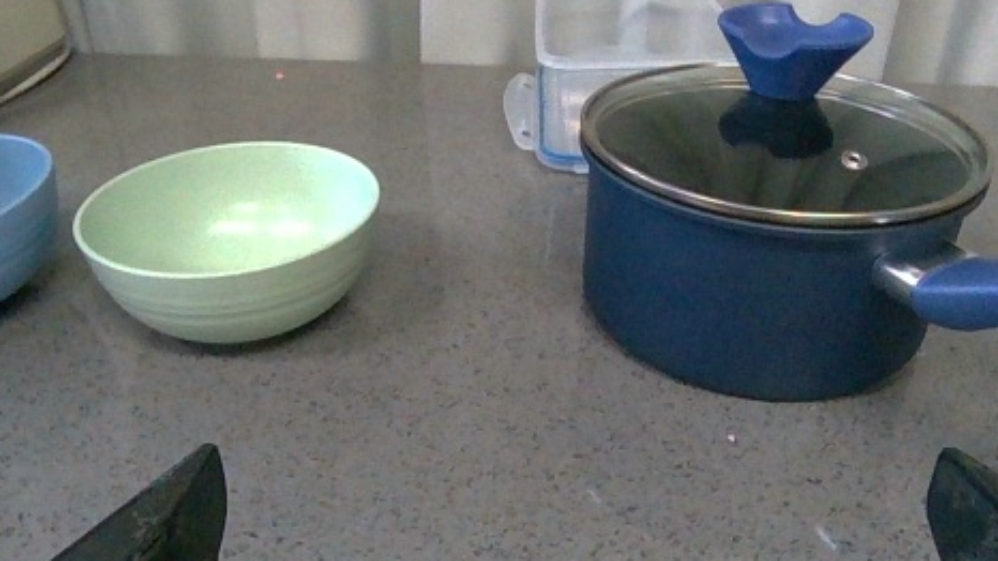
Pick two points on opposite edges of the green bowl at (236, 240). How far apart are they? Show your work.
Real size ~ 12.2 cm
Edges: (78, 241), (369, 241)
Size in pixels = 369 - 78 = 291 px
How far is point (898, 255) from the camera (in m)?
0.307
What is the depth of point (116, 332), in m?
0.395
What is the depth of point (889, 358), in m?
0.346
